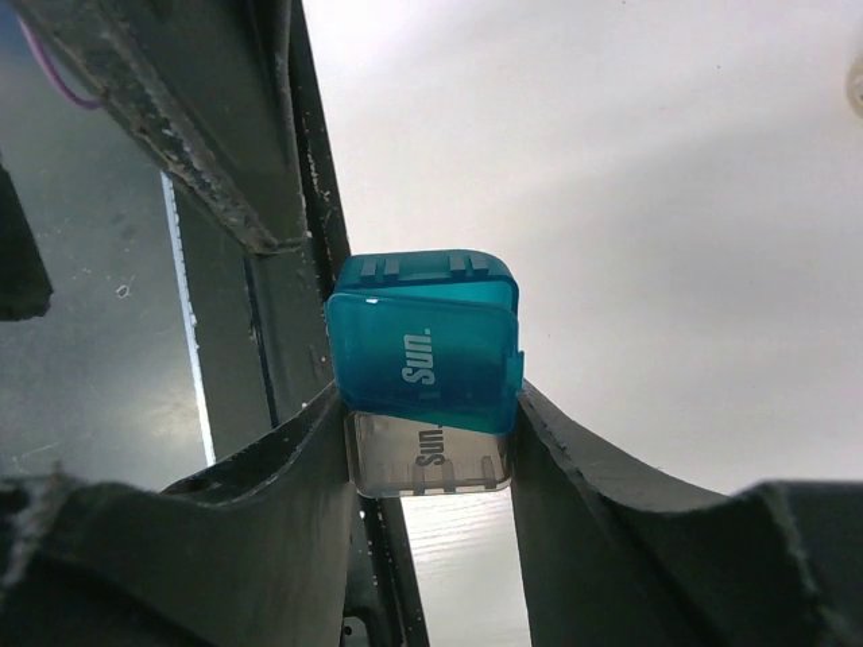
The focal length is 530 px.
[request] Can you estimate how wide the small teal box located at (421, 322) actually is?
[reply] The small teal box located at (421, 322) measures 4.1 centimetres across.
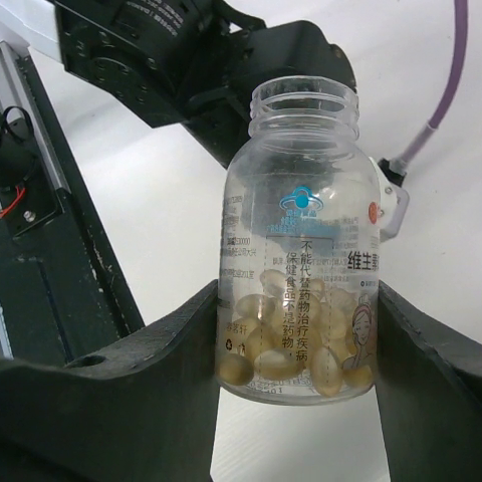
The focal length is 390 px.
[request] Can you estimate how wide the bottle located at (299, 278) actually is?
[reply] The bottle located at (299, 278) measures 4.7 centimetres across.
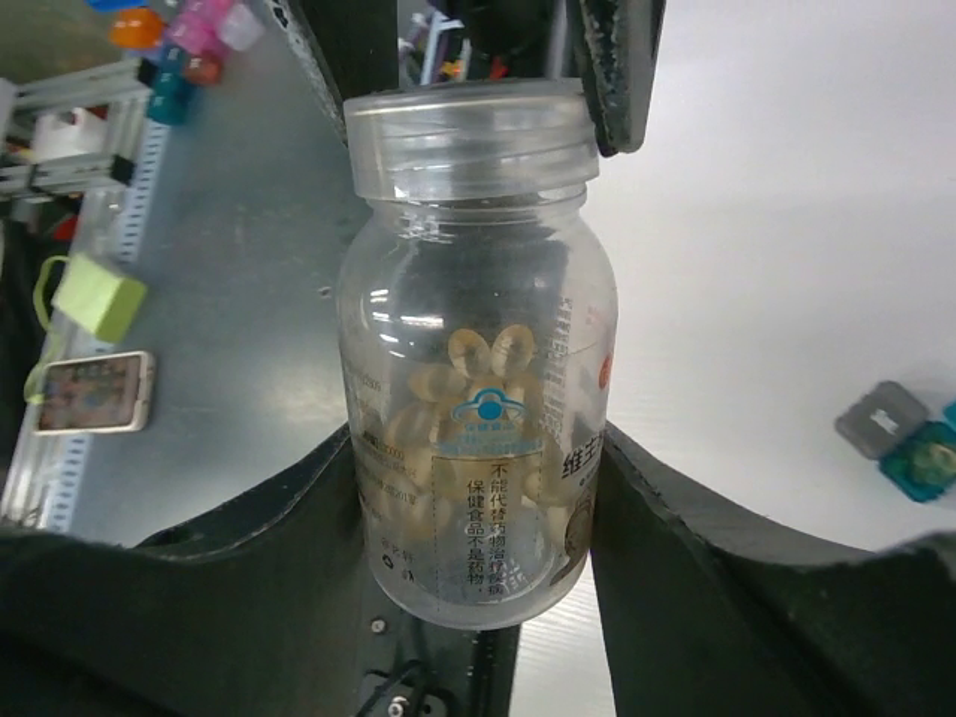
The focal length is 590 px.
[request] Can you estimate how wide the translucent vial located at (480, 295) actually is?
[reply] The translucent vial located at (480, 295) measures 4.7 centimetres across.
